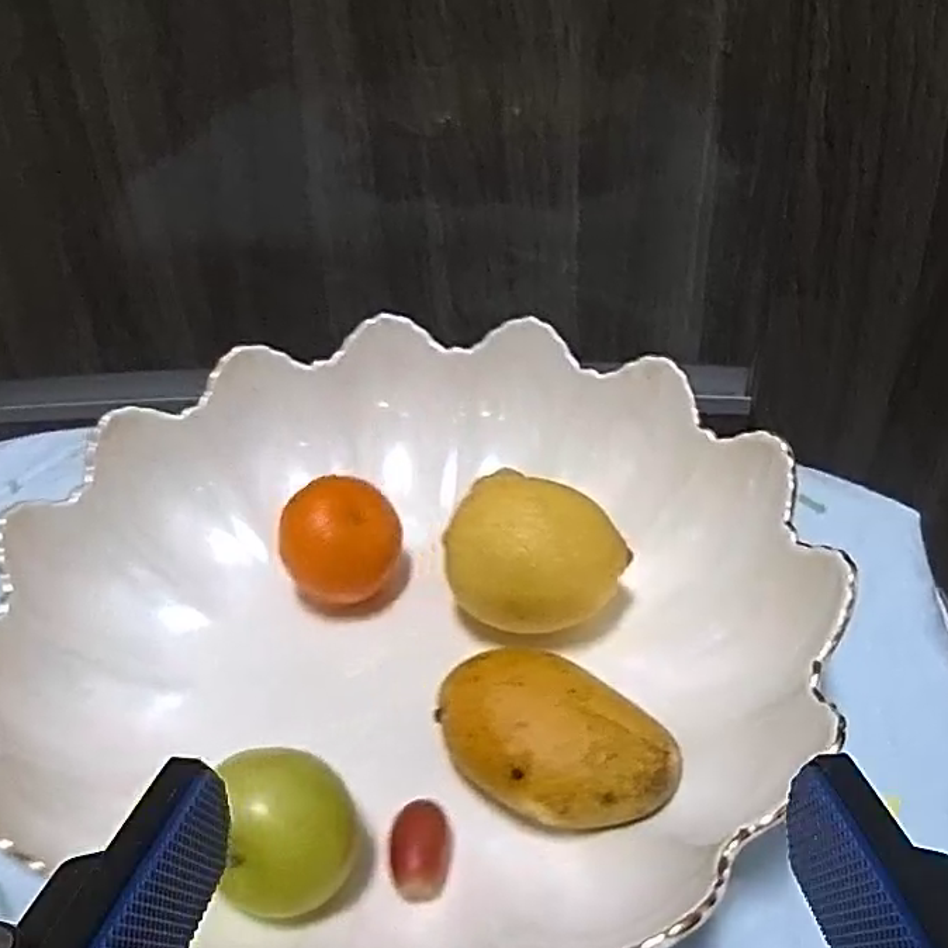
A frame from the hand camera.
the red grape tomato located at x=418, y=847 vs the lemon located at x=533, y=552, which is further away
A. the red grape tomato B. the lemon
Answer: B
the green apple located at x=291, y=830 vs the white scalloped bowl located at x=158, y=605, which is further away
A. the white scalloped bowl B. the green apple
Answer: A
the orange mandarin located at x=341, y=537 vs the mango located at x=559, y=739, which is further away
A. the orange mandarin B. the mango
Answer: A
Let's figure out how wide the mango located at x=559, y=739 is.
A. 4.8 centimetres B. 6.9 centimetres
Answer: A
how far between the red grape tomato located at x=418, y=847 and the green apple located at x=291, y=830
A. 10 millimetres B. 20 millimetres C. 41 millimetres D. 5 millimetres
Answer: C
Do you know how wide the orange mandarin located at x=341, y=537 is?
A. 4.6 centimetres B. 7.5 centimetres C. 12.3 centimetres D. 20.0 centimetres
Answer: A
